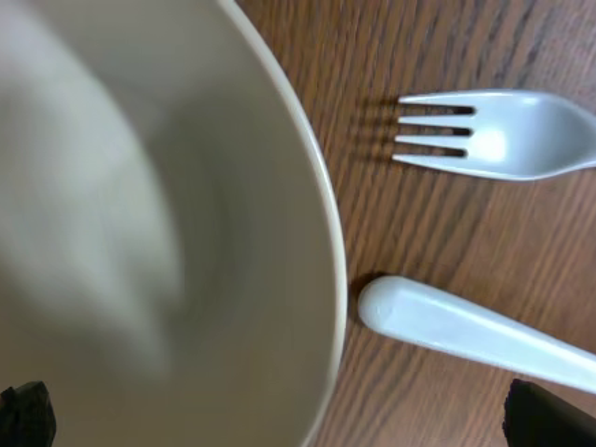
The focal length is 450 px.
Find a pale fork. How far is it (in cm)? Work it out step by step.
Location: (537, 138)
Edge pixels: (550, 95), (550, 175)
Apparent size = 175 - 95 = 80 px
True size ≈ 2.3 cm
Distance = focal length · true size / apparent size = 450 · 2.3 / 80 = 12.9 cm
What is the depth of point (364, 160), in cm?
14.0
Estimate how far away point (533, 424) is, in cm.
8.4
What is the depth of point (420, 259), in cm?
14.8
